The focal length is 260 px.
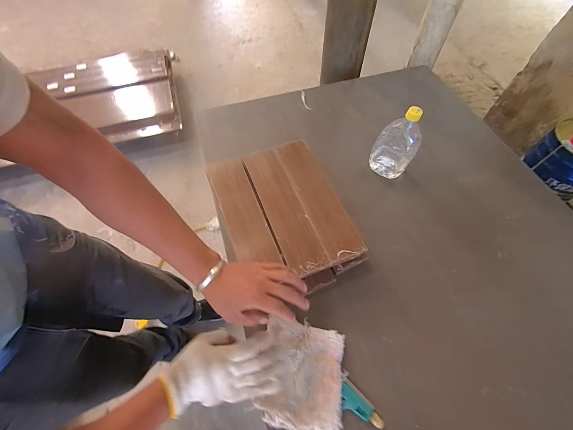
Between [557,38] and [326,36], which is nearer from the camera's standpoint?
[326,36]

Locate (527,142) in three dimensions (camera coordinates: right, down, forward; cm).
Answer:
(132.9, -40.3, 143.5)

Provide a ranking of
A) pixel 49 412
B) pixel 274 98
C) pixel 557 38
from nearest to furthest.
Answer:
pixel 49 412 < pixel 274 98 < pixel 557 38

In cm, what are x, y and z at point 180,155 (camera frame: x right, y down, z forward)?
(-62.0, -34.8, 151.8)

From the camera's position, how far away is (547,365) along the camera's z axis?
49.0 cm

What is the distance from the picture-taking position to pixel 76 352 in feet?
1.65

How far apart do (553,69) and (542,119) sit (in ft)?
0.77

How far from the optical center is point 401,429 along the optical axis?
44.4cm

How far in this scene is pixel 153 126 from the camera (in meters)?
1.46

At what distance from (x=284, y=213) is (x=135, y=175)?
0.970 feet

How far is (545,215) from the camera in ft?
2.16

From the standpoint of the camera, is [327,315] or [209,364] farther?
[327,315]

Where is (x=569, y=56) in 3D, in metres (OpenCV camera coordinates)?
(1.300, -0.729, 1.194)

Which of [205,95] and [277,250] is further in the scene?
[205,95]

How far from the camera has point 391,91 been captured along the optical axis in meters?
0.85

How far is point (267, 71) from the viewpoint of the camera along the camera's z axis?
1.97m

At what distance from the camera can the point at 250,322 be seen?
0.41m

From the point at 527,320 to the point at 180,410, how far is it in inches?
26.49

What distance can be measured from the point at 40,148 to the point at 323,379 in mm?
521

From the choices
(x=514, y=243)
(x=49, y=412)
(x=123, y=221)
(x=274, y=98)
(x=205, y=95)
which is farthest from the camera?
(x=205, y=95)

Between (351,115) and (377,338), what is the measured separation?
629 mm

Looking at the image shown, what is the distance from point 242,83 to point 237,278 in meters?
1.86

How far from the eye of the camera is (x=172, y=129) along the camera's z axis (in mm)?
1492
